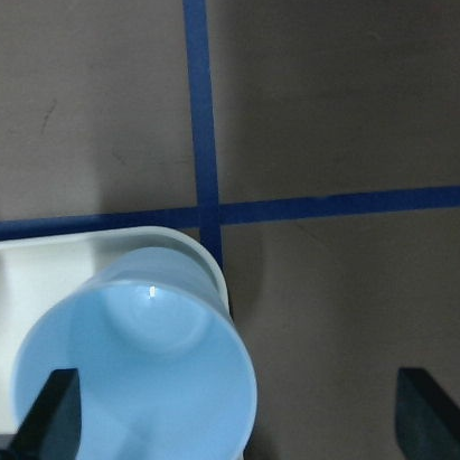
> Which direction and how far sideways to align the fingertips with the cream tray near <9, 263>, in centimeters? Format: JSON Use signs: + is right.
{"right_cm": -9.4}
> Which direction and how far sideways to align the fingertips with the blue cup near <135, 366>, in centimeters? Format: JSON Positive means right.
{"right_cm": -3.9}
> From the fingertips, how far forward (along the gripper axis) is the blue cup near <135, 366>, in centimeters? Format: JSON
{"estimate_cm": 4.4}
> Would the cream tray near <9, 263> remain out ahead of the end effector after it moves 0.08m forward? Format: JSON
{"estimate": false}
